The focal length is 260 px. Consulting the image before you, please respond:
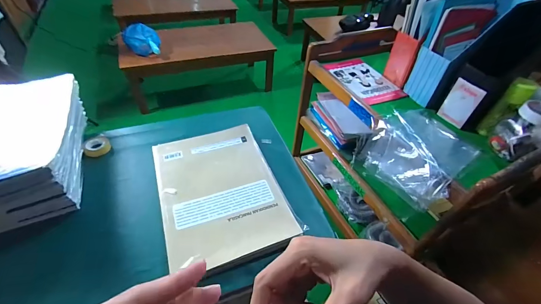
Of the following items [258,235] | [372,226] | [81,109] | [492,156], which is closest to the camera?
[258,235]

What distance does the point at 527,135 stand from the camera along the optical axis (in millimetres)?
652

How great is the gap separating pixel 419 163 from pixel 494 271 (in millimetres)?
368

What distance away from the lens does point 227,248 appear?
41.7cm

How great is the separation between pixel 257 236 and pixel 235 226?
4.1 cm

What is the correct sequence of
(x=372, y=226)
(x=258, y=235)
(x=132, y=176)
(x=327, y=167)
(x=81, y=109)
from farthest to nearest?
(x=327, y=167), (x=372, y=226), (x=81, y=109), (x=132, y=176), (x=258, y=235)

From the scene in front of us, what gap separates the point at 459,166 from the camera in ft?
2.151

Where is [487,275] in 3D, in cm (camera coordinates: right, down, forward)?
(60.3, 34.5, 71.5)

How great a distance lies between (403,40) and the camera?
34.32 inches

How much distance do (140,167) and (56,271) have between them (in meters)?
0.218

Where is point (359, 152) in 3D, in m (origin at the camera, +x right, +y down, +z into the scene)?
(0.279, 0.001, 0.818)

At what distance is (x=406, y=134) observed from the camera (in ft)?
2.426

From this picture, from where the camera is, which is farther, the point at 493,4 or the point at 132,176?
the point at 493,4

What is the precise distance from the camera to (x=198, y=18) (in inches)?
81.90

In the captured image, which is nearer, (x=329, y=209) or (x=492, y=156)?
(x=492, y=156)

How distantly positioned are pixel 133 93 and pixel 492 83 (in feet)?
5.952

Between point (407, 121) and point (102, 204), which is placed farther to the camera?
point (407, 121)

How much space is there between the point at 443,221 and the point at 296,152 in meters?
0.771

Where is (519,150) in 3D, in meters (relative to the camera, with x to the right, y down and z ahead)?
(0.645, -0.003, 0.667)

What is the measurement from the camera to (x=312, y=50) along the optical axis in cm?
99.1

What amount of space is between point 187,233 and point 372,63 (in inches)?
35.81

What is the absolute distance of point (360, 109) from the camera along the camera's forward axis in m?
0.828

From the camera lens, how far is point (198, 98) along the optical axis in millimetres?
2112
